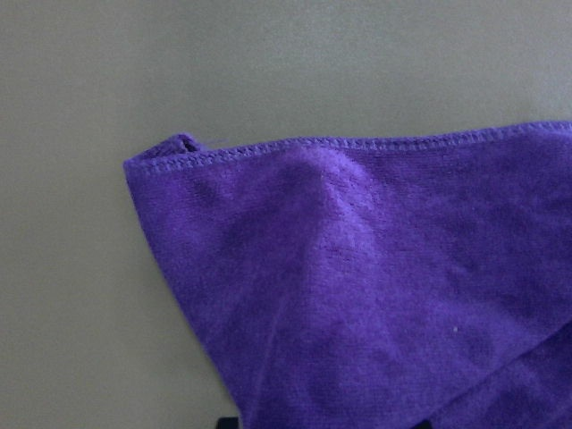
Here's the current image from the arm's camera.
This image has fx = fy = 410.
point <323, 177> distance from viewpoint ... 163 millimeters
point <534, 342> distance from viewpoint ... 162 millimeters
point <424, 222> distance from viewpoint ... 171 millimeters
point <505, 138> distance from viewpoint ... 171 millimeters
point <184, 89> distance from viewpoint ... 179 millimeters
